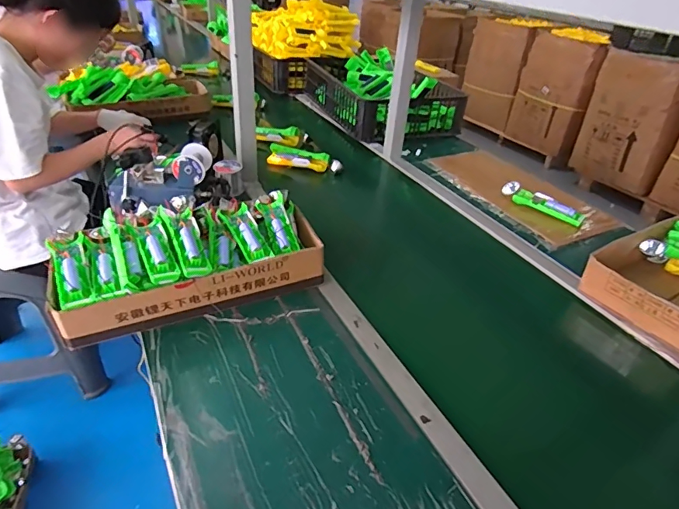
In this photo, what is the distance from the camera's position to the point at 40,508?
1.216 meters

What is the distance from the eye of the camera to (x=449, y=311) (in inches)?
63.48

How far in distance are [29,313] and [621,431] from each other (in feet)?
6.431

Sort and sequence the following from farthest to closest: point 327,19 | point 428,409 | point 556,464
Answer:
point 327,19
point 556,464
point 428,409

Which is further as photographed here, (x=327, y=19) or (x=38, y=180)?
(x=327, y=19)

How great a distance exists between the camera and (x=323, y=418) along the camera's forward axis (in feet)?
1.979

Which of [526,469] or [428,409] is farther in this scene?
[526,469]

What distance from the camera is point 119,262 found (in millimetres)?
686

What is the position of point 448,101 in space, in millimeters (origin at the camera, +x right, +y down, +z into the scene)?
(354, -500, 1492)

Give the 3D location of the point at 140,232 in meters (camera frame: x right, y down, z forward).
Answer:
(-0.321, -0.036, 0.739)

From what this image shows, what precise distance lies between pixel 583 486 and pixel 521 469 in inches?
6.91

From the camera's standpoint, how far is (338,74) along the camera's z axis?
73.93 inches

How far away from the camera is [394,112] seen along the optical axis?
49.91 inches

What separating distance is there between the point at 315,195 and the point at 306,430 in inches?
31.78

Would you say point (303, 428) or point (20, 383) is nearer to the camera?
point (303, 428)

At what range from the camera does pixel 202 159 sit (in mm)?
1004

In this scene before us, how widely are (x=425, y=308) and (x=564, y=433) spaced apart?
59.3 cm

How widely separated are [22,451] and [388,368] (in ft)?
3.813

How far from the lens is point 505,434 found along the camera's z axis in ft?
4.474

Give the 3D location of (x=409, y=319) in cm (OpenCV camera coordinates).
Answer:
(26.1, 24.2, 170.7)

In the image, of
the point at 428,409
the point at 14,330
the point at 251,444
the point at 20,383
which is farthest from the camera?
the point at 14,330

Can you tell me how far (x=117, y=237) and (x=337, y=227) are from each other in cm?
81.5

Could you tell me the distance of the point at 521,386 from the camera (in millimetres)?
1371
